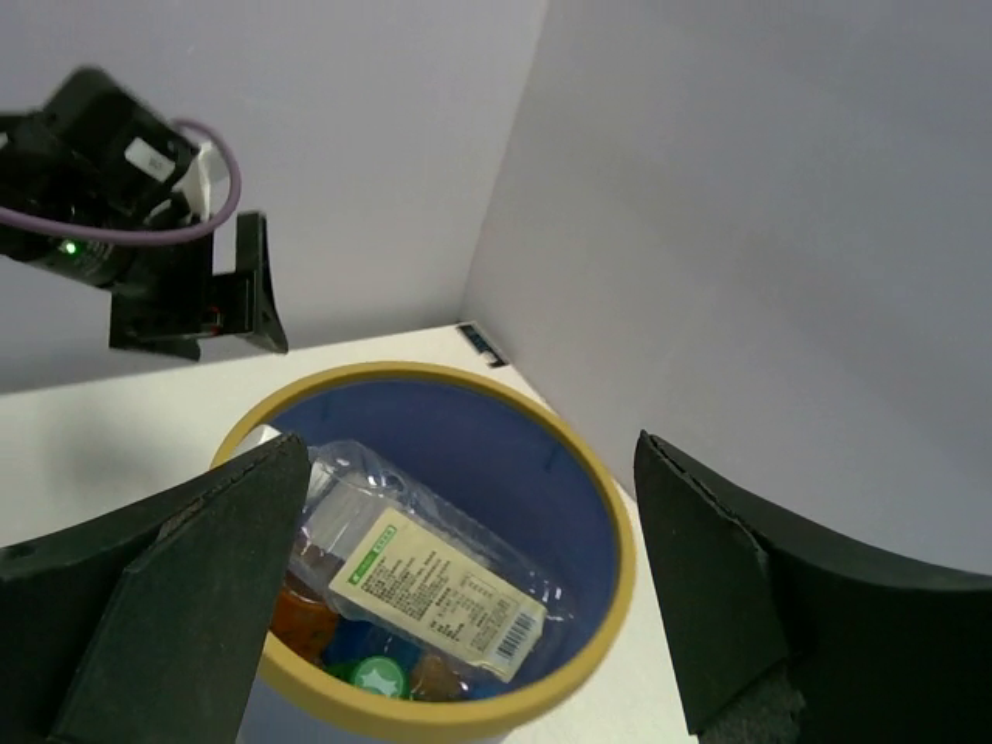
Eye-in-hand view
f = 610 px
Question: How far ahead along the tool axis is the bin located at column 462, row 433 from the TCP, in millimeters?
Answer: 184

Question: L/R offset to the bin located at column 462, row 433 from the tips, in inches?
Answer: left: 0.8

